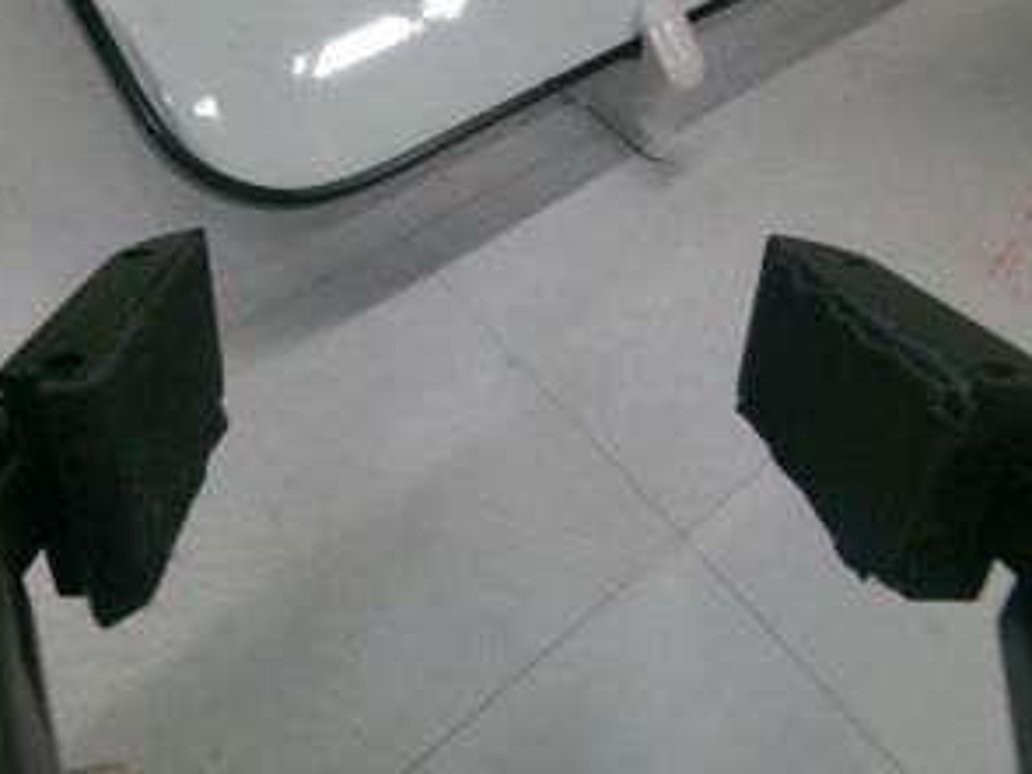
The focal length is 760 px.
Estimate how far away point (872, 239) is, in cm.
19.1
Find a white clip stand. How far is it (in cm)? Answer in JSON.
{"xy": [634, 92], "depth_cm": 19.0}
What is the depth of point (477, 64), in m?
0.162
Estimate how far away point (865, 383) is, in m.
0.084
